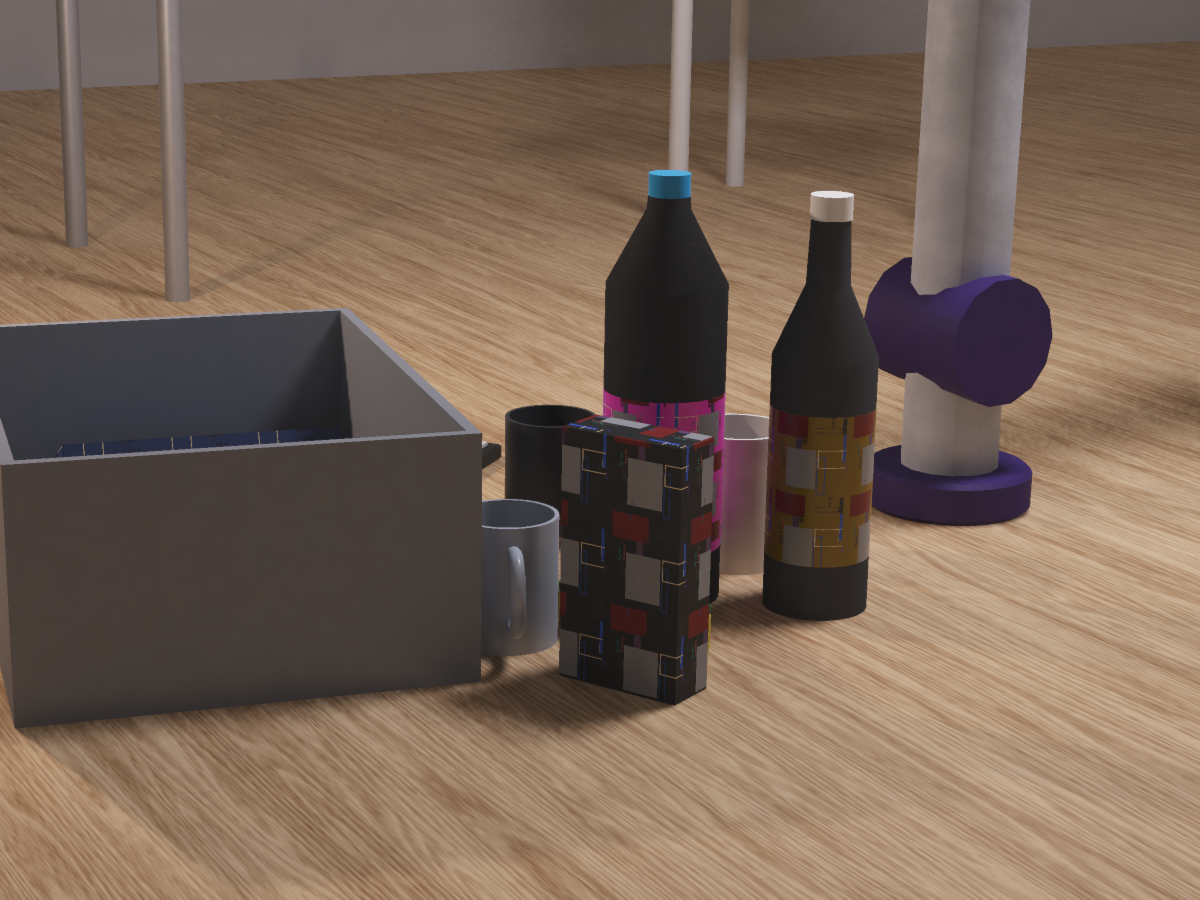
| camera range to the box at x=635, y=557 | 150 centimetres |
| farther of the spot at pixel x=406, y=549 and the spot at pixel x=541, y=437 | the spot at pixel x=541, y=437 |
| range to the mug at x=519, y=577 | 154 centimetres |
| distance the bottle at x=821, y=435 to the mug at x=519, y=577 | 25 centimetres |
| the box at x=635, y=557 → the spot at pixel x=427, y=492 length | 14 centimetres |
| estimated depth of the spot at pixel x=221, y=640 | 148 centimetres |
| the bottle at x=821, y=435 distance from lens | 164 centimetres |
